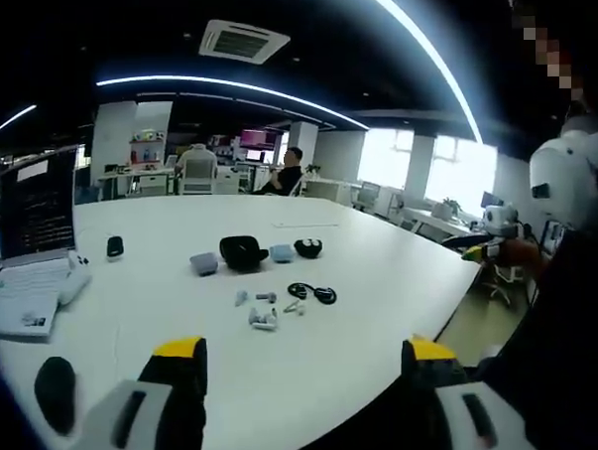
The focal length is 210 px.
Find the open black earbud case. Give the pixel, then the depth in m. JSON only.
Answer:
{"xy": [244, 252], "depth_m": 0.419}

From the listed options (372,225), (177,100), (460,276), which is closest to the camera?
(460,276)

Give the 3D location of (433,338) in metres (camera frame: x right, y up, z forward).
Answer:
(0.231, -0.188, 0.264)

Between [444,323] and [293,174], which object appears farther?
[293,174]

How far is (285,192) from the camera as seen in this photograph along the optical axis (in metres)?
2.58

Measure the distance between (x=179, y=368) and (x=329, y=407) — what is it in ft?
0.59

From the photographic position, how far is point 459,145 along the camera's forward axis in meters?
3.51

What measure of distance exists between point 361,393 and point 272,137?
3.56 m

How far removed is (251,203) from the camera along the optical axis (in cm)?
102.0

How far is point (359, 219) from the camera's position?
3.514ft

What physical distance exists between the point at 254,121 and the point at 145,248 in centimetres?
675.4

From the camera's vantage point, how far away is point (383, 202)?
4.67 m

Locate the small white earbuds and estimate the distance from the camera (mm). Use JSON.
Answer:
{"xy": [265, 320], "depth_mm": 267}

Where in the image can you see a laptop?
[32,239]

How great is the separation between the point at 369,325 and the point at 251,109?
6.40 metres

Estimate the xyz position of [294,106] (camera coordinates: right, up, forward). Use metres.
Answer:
(-0.152, 3.287, 5.167)

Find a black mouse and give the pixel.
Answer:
[56,393]

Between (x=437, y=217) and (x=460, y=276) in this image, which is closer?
(x=460, y=276)

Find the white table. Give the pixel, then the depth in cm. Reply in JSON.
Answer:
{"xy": [379, 279], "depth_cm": 45.5}

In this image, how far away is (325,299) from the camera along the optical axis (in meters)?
0.35

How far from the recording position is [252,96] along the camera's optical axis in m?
4.46

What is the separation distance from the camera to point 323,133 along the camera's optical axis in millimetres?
6780
